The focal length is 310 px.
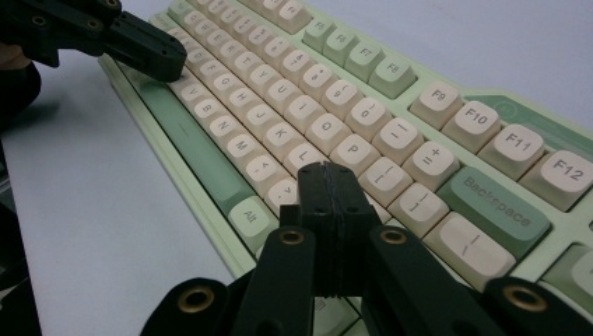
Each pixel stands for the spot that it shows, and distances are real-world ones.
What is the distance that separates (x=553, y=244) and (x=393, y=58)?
10.6 centimetres

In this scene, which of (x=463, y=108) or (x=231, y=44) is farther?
(x=231, y=44)

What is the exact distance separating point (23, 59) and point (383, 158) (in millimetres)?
233

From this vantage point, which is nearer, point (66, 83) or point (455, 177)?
point (455, 177)

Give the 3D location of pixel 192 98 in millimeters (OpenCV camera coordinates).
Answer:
(-62, -41, 182)

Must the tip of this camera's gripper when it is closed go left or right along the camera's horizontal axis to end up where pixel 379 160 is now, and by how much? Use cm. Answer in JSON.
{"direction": "right", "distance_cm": 2.9}

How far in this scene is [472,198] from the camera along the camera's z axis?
11.8 centimetres

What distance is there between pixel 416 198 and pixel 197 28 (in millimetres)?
192

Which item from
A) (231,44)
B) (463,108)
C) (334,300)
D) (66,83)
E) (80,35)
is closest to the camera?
(334,300)

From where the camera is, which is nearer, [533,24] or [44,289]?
[44,289]

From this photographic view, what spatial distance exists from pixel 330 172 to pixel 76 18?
0.160 meters

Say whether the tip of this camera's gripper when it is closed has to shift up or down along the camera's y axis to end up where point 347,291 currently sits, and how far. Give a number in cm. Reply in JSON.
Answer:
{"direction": "down", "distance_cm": 2.4}

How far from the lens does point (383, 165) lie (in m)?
0.135

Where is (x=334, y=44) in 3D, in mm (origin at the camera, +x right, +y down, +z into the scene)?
(22, -71, 175)

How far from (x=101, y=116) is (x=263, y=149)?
0.158 m

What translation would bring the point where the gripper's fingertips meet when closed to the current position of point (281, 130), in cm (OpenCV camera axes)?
(-1.6, -2.5, 4.4)

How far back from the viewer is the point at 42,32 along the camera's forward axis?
15.3 cm

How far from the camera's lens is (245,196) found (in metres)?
0.143

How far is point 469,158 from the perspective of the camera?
0.132 metres

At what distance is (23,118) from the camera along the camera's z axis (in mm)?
250

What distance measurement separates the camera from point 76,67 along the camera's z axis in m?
0.278

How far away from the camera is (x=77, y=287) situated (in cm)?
16.3

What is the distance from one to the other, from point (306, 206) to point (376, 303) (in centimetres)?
2.8

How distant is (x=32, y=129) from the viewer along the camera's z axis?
0.790 feet

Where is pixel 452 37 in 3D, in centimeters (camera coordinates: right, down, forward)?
(11.1, -9.2, 21.4)

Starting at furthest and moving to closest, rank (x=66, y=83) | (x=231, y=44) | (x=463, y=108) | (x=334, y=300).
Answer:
(x=66, y=83) → (x=231, y=44) → (x=463, y=108) → (x=334, y=300)

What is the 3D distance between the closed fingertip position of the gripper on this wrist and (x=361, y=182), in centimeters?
3.2
